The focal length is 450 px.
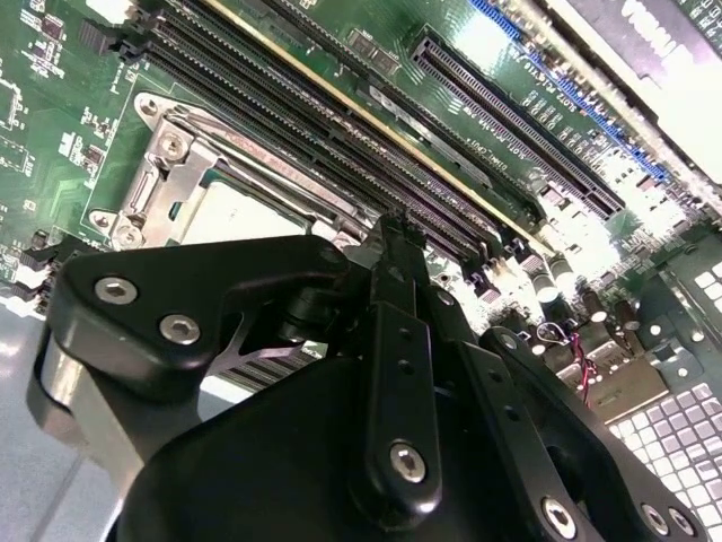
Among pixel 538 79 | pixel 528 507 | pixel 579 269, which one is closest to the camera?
pixel 528 507

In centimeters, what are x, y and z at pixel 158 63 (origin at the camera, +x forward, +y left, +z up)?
(13.4, 6.1, 6.2)

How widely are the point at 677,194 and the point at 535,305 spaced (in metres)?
0.067

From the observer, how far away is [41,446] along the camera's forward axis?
0.172m

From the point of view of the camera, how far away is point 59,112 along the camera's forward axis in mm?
149

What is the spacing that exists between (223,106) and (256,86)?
1.3 cm

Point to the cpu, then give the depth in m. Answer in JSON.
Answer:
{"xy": [244, 209], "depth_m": 0.161}

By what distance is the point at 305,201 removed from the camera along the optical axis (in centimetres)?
16.2

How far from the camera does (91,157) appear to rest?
158mm

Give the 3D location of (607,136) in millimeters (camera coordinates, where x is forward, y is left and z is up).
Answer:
(146, -82, 44)

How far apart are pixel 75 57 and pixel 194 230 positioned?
0.066 meters

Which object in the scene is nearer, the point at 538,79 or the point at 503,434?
the point at 503,434

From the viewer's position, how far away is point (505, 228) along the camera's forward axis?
0.163 metres

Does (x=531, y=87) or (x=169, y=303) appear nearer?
(x=169, y=303)

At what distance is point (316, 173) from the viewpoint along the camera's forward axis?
15.9 centimetres

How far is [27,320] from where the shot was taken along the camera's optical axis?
0.651 feet

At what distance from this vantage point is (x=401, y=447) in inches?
2.55

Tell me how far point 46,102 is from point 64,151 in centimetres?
1.8
